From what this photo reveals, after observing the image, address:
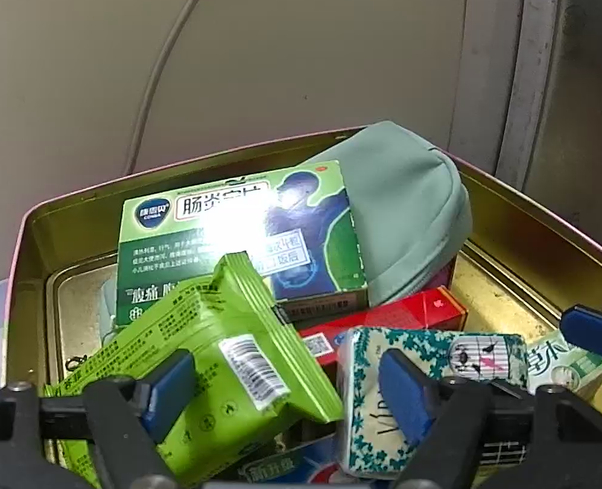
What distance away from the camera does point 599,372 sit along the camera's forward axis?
0.617ft

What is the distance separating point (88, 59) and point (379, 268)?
0.250m

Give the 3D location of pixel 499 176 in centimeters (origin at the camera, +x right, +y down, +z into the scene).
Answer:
(25.3, -8.7, 52.7)

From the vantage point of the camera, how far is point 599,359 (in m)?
0.195

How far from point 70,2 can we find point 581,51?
48.2 cm

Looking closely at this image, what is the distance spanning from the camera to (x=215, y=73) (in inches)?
13.42

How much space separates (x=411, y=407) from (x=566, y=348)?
0.472 ft

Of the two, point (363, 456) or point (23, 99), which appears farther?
point (23, 99)

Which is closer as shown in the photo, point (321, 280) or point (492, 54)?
point (321, 280)

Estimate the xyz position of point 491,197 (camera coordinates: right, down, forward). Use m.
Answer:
(0.136, -0.034, 0.297)

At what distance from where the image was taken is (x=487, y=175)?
295mm

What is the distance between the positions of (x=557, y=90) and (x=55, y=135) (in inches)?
19.89

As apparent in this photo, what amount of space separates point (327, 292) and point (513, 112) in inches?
16.22

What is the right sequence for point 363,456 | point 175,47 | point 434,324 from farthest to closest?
point 175,47 > point 434,324 > point 363,456

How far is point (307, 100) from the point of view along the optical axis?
40.1cm

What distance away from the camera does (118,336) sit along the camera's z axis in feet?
0.602

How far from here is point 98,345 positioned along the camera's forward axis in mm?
256

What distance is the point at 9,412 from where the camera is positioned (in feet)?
0.260

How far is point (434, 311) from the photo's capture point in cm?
20.2

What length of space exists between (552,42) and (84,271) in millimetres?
520

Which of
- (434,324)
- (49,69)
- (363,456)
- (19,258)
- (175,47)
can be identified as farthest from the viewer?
(175,47)

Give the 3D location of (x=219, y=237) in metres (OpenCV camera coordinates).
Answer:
(-0.040, -0.003, 0.217)

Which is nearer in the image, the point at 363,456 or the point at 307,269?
the point at 363,456
